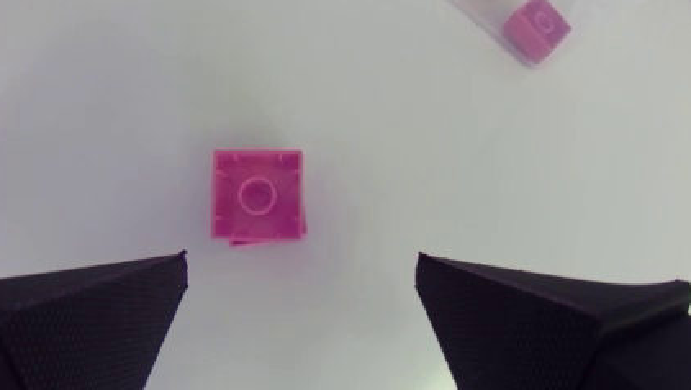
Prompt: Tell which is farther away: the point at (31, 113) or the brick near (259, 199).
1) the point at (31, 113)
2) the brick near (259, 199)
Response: 1

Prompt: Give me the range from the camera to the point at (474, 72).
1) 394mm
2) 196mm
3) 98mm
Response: 2

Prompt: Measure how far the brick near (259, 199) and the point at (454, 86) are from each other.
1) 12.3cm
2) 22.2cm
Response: 1

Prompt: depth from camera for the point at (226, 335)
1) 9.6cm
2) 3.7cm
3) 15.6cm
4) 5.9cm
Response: 3

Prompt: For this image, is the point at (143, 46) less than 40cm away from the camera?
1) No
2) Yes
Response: 2

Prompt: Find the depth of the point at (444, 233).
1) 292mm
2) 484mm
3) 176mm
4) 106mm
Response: 3

